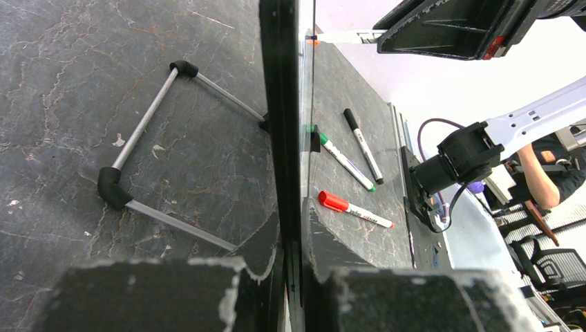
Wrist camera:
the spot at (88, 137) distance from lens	0.18 meters
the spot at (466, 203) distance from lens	0.81 meters
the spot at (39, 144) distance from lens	0.16 meters
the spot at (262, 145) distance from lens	0.30 meters
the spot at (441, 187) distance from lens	0.54 meters
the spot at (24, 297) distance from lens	0.12 meters
